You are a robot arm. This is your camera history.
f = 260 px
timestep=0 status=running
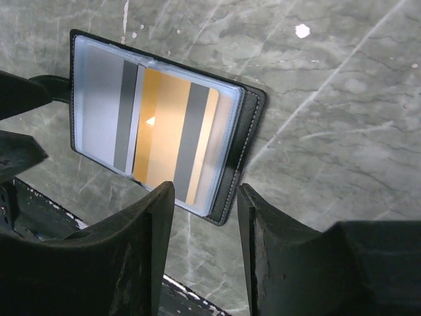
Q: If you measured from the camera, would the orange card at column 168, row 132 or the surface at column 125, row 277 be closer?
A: the surface at column 125, row 277
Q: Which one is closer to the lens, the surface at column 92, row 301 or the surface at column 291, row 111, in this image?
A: the surface at column 92, row 301
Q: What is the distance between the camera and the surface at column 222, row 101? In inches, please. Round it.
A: 6 inches
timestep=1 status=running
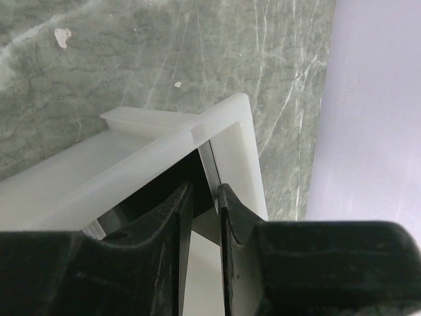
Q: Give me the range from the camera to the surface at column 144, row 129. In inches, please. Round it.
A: 5 inches
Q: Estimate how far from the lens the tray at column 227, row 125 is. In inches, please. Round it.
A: 5 inches
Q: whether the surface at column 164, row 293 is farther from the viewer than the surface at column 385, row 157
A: no
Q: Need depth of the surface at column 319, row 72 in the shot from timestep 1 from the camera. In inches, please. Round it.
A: 14 inches
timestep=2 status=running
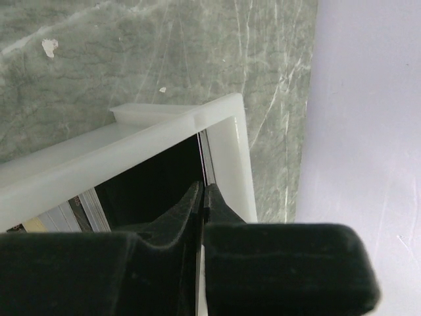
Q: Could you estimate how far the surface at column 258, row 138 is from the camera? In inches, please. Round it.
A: 12 inches
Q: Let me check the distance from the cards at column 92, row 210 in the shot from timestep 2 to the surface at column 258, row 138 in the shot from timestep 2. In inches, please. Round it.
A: 8 inches
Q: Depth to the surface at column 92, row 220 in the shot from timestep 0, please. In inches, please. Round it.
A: 10 inches
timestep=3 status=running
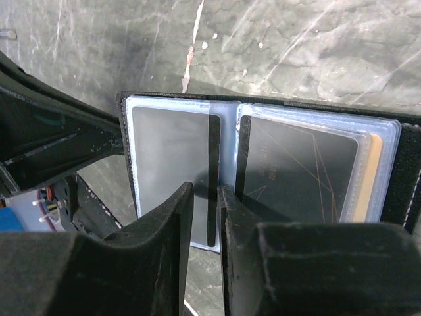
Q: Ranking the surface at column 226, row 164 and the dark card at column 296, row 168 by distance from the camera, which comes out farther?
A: the surface at column 226, row 164
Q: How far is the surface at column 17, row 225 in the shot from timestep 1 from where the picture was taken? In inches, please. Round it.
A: 3 inches
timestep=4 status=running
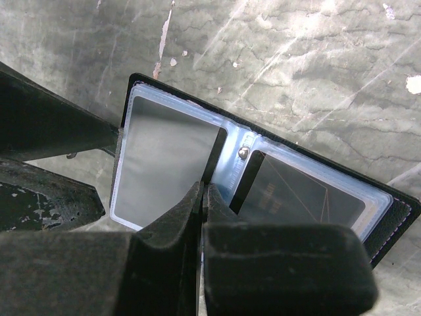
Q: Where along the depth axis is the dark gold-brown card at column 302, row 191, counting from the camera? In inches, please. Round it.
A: 5 inches
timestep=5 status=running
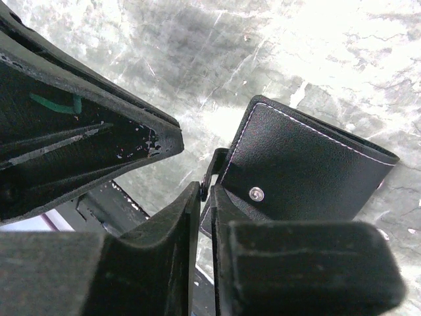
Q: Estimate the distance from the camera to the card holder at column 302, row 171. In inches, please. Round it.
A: 5 inches
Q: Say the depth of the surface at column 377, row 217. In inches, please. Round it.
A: 6 inches
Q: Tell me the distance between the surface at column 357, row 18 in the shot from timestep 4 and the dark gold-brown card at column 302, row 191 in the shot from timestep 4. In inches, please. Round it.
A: 3 inches
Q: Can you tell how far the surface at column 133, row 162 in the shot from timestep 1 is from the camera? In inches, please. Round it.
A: 4 inches
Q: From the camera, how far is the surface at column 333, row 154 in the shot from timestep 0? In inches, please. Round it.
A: 6 inches
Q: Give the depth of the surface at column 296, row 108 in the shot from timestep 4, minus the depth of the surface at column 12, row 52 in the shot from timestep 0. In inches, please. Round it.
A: -5 inches
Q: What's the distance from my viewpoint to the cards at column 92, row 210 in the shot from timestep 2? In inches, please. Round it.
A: 6 inches
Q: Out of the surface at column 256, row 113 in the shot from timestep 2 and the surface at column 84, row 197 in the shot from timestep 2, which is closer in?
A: the surface at column 84, row 197 in the shot from timestep 2
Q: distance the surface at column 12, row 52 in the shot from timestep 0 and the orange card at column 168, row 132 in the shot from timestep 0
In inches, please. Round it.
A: 7 inches
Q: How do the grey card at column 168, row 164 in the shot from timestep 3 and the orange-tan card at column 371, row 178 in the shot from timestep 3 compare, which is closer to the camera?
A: the orange-tan card
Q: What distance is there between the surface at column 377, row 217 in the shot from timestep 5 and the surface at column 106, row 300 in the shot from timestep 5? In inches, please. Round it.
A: 6 inches
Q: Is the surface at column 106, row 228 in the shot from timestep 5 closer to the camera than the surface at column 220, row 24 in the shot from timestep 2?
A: no
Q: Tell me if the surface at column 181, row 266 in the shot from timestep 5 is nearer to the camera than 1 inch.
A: no
